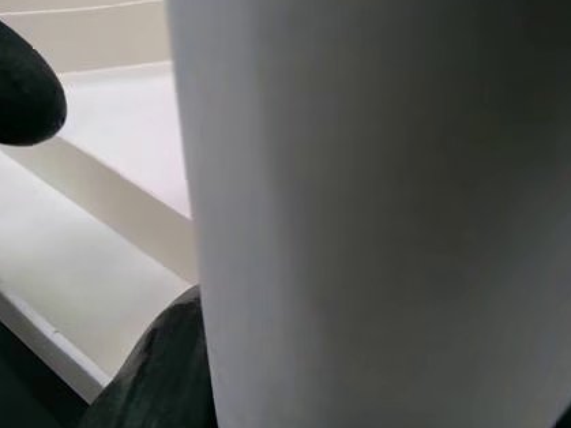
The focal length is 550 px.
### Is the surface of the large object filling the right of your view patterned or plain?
plain, with soft shading

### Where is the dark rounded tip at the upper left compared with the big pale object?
It is to the left of the big pale object.

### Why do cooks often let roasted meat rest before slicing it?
Resting helps the meat hold on to its juices when it is cut.

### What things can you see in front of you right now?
a large grey-white object, dark gripper fingers, white ledges

### What's the distance to the spot at (484, 38) from the camera position?
40mm.

### I'm trying to figure out if the spot at (173, 321) or the spot at (130, 297) is closer to the camera. Which?
The spot at (173, 321).

### Range to the point at (405, 232)?
49mm.

### How far is the spot at (41, 218) from where the picture was taken?
213mm.

